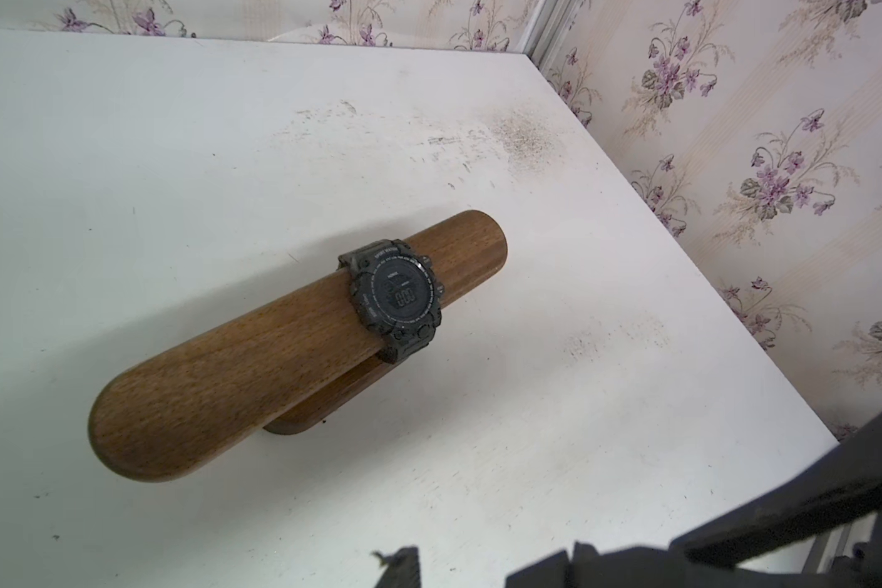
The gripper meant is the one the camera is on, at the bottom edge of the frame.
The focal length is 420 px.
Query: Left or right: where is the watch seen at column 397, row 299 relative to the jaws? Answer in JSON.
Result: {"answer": "left"}
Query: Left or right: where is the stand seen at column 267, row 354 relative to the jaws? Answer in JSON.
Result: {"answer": "left"}
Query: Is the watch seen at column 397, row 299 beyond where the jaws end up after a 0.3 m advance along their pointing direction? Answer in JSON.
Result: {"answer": false}
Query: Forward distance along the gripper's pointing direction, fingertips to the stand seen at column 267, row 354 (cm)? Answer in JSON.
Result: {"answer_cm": 11.9}
